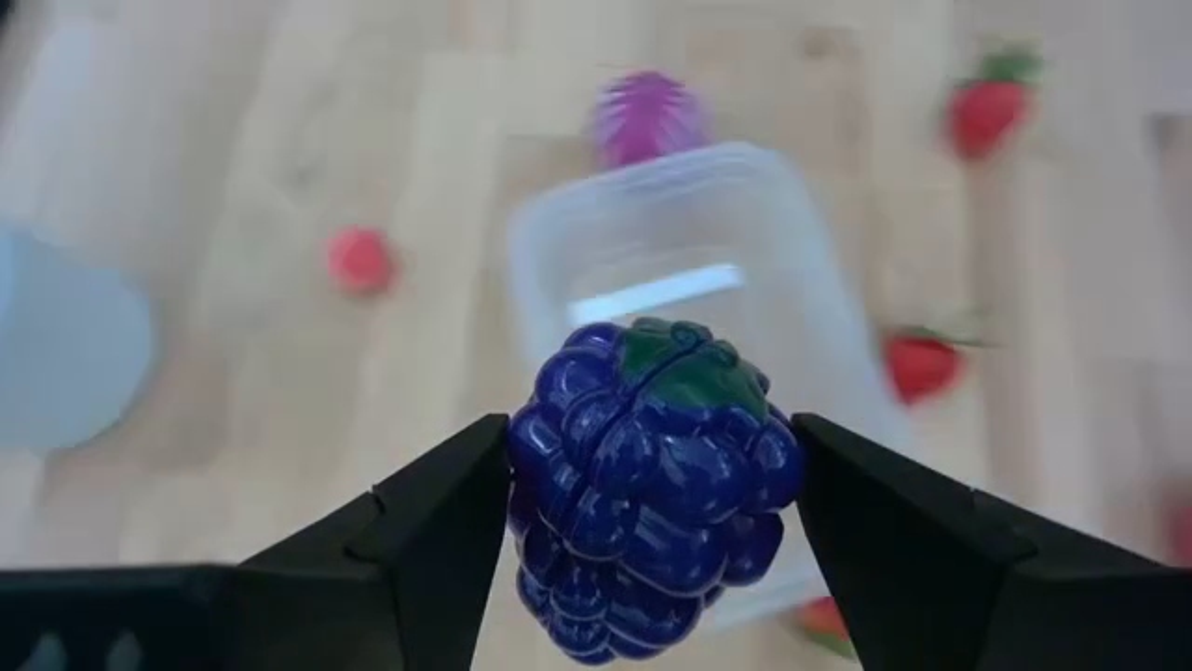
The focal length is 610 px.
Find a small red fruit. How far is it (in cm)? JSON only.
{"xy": [991, 99], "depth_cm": 28.2}
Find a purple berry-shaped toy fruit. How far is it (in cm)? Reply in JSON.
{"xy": [656, 455], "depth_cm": 8.3}
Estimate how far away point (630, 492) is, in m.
0.084
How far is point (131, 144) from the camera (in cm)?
32.0
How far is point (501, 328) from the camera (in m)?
0.285
